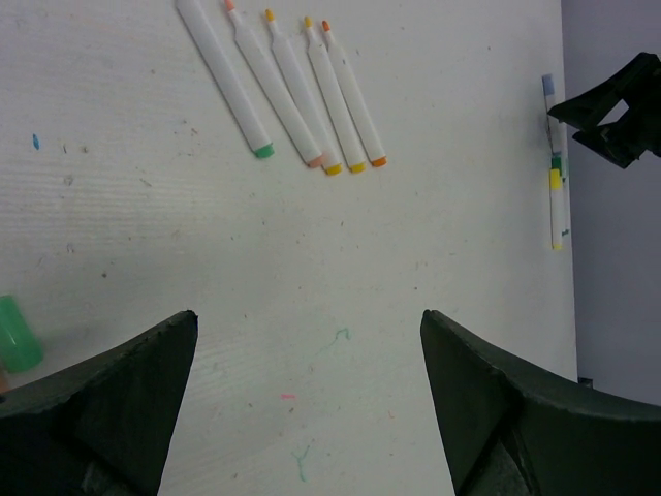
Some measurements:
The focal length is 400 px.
In gripper-forward terms, how far away is the white pen at (x=262, y=66) from the tips? (in millimeters)
about 165 millimetres
How much lateral travel brings the tool tip in line with the green cap at (x=22, y=353)? (in millimeters)
left by 118 millimetres
Exercise: find the lateral displacement from the fingertips to the white pen at (x=262, y=66). (in millimeters)
left by 36 millimetres
